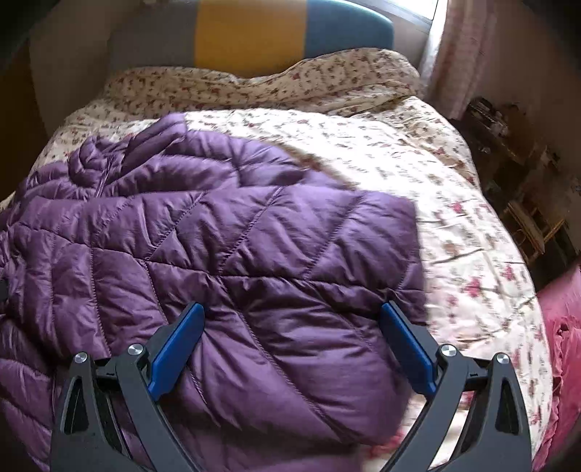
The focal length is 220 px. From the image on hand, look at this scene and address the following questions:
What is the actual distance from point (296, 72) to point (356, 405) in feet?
2.62

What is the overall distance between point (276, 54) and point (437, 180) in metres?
0.67

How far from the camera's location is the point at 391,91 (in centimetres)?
60.7

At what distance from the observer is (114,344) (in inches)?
3.24

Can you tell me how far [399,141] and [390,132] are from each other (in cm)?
4.7

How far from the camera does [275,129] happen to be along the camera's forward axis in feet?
1.29

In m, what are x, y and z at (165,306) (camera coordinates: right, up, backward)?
(-0.067, -0.034, -0.103)

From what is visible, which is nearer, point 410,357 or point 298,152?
point 410,357

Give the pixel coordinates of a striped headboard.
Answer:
(251, 32)

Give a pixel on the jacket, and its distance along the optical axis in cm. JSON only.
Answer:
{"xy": [236, 254], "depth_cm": 11.7}

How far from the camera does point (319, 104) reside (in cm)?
64.9

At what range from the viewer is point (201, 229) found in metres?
0.12

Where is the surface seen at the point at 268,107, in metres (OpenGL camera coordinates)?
(-0.070, 0.445, -0.634)

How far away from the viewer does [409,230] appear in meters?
0.13

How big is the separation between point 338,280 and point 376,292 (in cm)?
2.2

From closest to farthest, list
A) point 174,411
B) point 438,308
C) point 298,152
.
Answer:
point 174,411 < point 438,308 < point 298,152

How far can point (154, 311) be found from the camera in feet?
0.32

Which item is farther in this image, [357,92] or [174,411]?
[357,92]

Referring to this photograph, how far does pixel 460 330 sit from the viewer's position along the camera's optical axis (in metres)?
0.14
